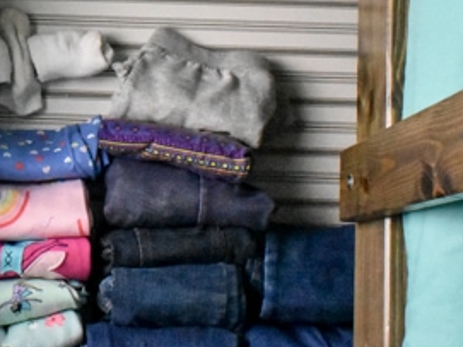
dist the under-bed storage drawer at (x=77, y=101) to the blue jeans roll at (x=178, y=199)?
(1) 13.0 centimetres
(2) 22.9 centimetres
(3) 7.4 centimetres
2
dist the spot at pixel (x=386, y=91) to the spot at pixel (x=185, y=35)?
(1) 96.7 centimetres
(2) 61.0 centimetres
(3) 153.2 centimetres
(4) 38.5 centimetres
4
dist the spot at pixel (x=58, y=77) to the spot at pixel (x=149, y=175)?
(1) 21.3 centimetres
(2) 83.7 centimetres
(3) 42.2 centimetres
1
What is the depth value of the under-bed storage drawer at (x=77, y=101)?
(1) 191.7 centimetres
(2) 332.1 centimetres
1
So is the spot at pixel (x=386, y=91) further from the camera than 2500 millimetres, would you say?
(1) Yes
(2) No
2
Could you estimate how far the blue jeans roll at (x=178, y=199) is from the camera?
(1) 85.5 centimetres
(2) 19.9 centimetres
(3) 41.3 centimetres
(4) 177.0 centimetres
4
